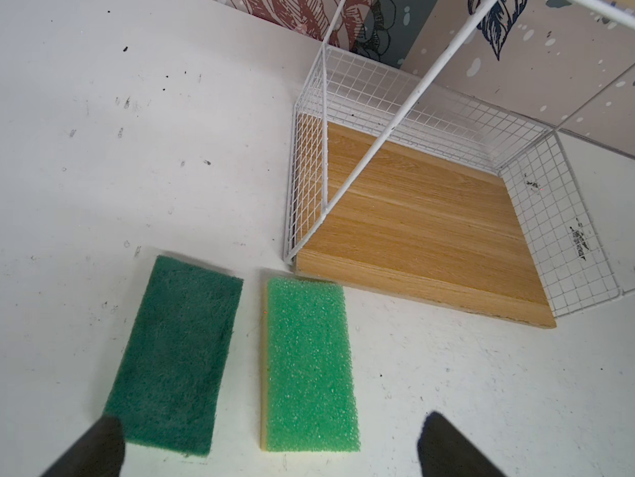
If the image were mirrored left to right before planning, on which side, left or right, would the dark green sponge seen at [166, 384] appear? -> right
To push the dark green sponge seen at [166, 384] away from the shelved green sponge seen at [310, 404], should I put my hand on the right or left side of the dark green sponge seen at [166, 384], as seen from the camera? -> right
